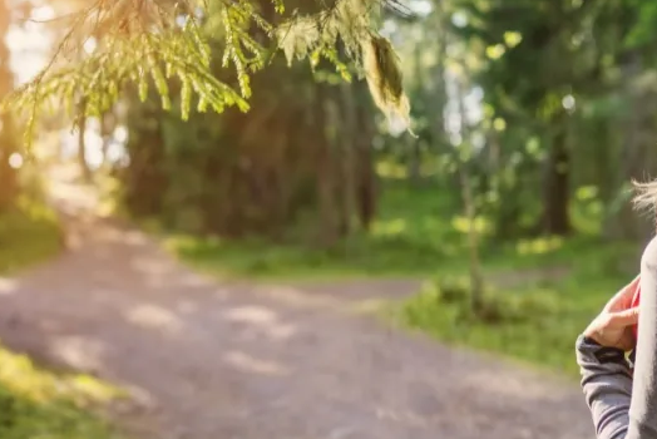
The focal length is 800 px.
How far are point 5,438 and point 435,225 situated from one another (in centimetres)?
2603

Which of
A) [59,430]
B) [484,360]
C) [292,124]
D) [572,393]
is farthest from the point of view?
[292,124]

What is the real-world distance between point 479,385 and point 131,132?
13.2m

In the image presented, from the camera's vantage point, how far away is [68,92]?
3653 millimetres

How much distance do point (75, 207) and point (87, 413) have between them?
80.2 ft

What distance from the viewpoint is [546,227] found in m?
24.9

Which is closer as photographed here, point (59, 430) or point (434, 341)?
point (59, 430)

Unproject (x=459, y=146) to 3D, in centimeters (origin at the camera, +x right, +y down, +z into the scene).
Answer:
(185, -104, 1118)

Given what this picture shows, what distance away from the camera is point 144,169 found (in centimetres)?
2769

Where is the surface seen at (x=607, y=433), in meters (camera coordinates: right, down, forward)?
(0.67, 0.51, 1.86)

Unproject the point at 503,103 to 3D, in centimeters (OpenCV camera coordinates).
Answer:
(263, -174, 1185)

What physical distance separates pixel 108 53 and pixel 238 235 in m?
21.5

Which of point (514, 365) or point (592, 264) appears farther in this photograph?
point (592, 264)

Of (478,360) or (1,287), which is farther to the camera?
(1,287)

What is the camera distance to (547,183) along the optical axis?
2524 centimetres

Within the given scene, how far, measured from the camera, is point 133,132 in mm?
19501

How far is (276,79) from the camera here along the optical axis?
753 inches

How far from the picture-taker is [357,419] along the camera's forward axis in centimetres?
734

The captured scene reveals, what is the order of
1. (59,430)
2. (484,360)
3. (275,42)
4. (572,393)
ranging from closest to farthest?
(275,42) < (59,430) < (572,393) < (484,360)

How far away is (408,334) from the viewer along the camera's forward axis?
11226 millimetres

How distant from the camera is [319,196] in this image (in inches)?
905

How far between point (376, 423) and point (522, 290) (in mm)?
8384

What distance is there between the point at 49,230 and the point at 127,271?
3640 mm
